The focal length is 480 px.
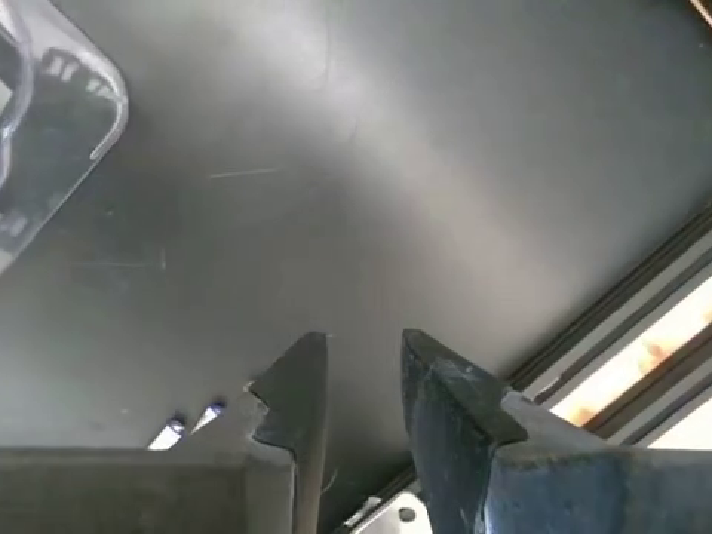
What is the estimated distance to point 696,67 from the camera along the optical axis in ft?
0.839

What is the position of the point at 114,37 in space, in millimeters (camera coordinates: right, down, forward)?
(-122, -116, 234)

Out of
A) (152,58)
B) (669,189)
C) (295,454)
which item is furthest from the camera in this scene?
(669,189)

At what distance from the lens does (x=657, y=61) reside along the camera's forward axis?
0.254m

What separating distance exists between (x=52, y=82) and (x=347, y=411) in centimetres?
24.1

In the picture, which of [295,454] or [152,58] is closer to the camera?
[295,454]

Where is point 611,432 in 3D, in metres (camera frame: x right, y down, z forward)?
(0.141, 0.092, 0.279)

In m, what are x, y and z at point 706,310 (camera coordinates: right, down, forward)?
(0.186, 0.023, 0.273)

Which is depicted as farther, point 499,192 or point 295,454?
point 499,192

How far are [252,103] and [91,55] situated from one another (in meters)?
0.086

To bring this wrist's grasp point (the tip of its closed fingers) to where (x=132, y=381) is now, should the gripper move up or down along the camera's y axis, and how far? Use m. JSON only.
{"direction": "down", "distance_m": 0.048}

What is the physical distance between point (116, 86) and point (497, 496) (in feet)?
0.843

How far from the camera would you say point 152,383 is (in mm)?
272

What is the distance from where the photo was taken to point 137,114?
0.242 metres

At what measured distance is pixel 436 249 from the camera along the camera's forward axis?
0.875ft

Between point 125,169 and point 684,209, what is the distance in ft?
0.978

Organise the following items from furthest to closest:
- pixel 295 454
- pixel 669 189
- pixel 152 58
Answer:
pixel 669 189 > pixel 152 58 > pixel 295 454

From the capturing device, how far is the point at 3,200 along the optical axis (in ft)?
0.806

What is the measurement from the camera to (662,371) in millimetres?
279

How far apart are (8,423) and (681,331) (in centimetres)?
39.0

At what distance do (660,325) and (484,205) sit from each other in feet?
0.382

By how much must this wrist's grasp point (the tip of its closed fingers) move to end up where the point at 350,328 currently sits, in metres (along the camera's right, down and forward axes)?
(-0.004, 0.015, 0.163)

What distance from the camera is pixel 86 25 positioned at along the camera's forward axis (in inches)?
9.13

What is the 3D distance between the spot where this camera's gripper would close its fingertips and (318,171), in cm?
16.2

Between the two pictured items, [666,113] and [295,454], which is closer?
[295,454]

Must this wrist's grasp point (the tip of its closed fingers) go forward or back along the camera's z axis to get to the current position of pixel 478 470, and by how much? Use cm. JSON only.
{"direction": "back", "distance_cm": 4.2}

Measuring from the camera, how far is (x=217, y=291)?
0.263 m
